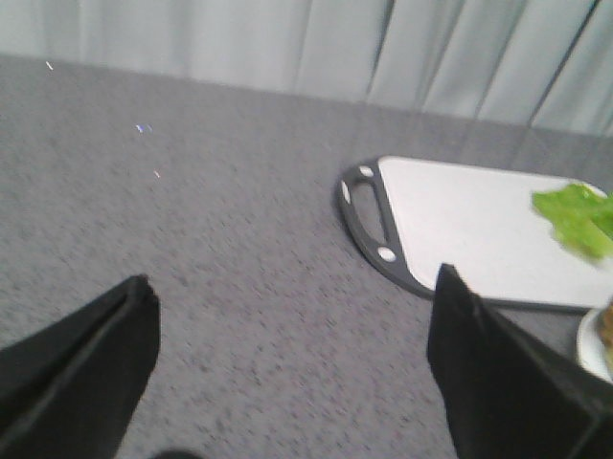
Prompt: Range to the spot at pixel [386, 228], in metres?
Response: Depth: 0.462 m.

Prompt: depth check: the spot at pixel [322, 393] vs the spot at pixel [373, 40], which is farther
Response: The spot at pixel [373, 40] is further.

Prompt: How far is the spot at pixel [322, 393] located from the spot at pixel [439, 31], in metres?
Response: Best guess: 0.559 m.

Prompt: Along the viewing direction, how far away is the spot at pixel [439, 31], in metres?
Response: Its depth is about 0.681 m.

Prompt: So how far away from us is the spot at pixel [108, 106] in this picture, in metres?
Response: Approximately 0.581 m.

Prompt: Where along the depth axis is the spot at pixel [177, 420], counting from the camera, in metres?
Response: Approximately 0.280 m.

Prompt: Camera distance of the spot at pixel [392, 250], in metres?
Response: 0.434 m, roughly.

